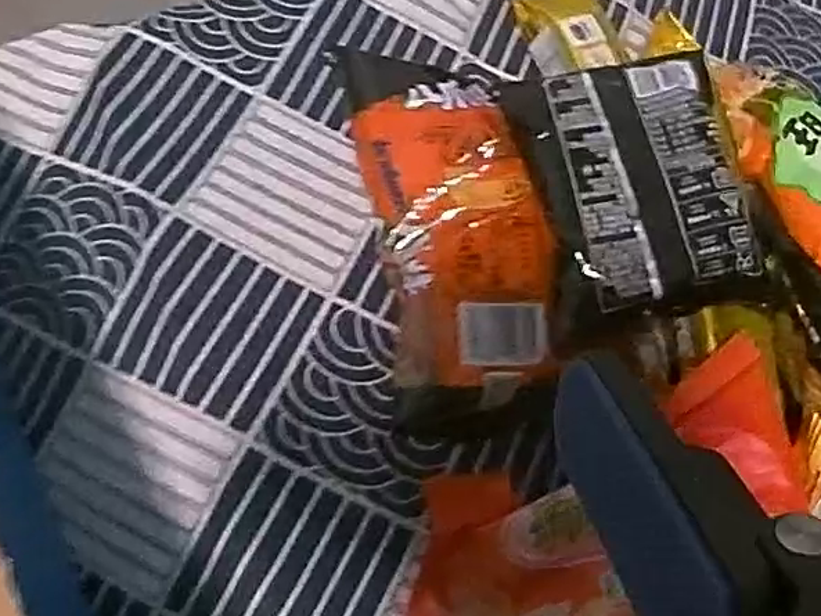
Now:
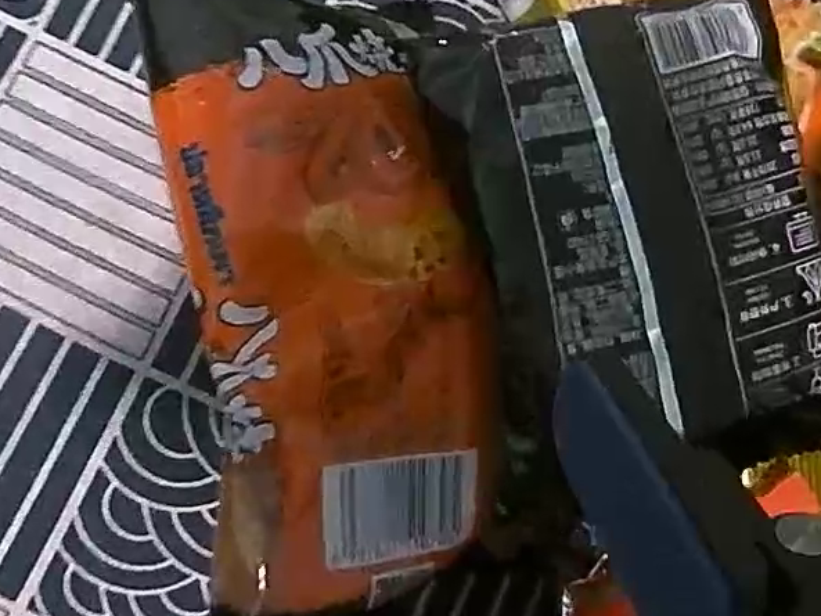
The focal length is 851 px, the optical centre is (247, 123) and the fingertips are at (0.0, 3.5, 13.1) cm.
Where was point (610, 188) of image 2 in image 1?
[610, 154]
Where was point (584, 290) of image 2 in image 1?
[598, 205]
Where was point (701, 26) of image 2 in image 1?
[661, 73]
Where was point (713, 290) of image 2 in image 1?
[671, 207]
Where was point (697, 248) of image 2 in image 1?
[660, 185]
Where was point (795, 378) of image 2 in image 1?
[725, 256]
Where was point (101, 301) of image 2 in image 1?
[304, 255]
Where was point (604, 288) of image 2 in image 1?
[609, 204]
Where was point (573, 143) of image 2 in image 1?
[590, 132]
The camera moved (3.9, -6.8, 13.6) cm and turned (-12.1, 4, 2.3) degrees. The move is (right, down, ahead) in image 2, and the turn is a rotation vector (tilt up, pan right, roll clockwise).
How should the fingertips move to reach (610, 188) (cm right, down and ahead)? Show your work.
Same point in image 1: (610, 154)
Lens distortion: large, but it has little effect on this depth
Without the rotation = (610, 154) rotated by (12.1, -4, -2.3) degrees = (544, -39)
Disparity in y = -39 − 188 = -227 px
Pixels from centre = -39 − 123 = -162 px
Depth = (focal length × move down − pixels from centre × move ahead) / disparity = (851 × (-6.8) − (-162) × 13.6) / (-227) = (-5786.8 − (-2203.2)) / (-227) = -3583.6 / (-227) = 15.8 cm
Right of the camera ≈ 7.2 cm
Down from the camera ≈ 1.3 cm
From the fingertips = (right, down, depth) − fingertips = (7.2, 1.3, 15.8) − (0.0, 3.5, 13.1) = (7.2, -2.2, 2.7) cm
Between the fingers? no
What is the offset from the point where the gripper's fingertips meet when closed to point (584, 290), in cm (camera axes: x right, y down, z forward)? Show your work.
Same point in image 1: (598, 205)
Lens distortion: large, but it has little effect on this depth
Without the rotation = (598, 205) rotated by (12.1, -4, -2.3) degrees = (531, 12)
Disparity in y = 12 − 290 = -278 px
Pixels from centre = 12 − 123 = -111 px
Depth = (focal length × move down − pixels from centre × move ahead) / disparity = (851 × (-6.8) − (-111) × 13.6) / (-278) = (-5786.8 − (-1509.6)) / (-278) = -4277.2 / (-278) = 15.4 cm
Right of the camera ≈ 6.5 cm
Down from the camera ≈ 3.2 cm
From the fingertips = (right, down, depth) − fingertips = (6.5, 3.2, 15.4) − (0.0, 3.5, 13.1) = (6.5, -0.3, 2.3) cm
Between the fingers? no
